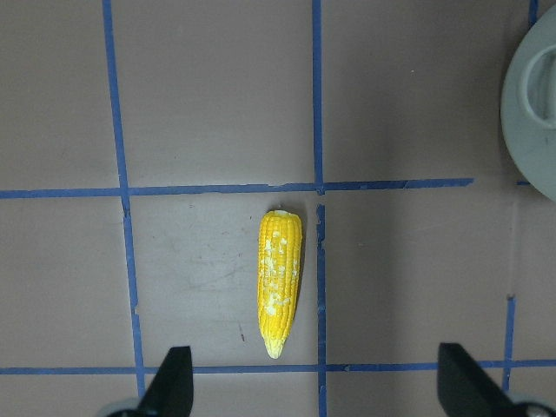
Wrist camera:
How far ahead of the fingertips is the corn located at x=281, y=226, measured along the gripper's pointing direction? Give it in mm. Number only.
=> 290
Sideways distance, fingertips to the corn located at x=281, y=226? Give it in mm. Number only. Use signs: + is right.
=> -12
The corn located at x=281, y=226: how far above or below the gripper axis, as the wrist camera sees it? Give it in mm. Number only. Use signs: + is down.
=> -9
